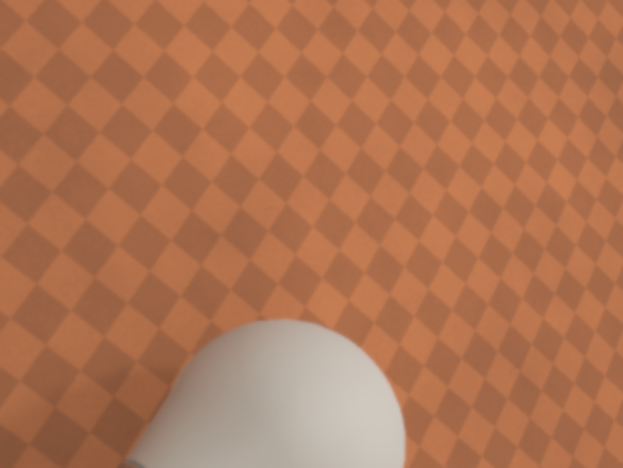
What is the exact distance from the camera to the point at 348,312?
22.1cm

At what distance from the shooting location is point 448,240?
0.801ft

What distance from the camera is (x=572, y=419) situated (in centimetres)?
25.5

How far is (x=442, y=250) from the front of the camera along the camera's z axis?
0.242m

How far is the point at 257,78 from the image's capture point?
8.70 inches
